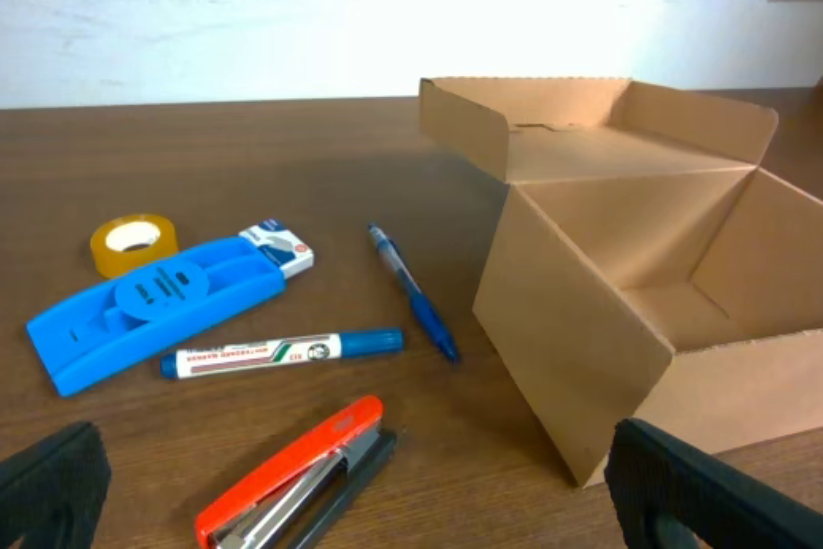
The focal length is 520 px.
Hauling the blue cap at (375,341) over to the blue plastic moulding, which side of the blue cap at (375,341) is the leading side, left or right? left
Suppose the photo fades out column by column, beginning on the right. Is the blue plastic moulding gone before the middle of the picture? no
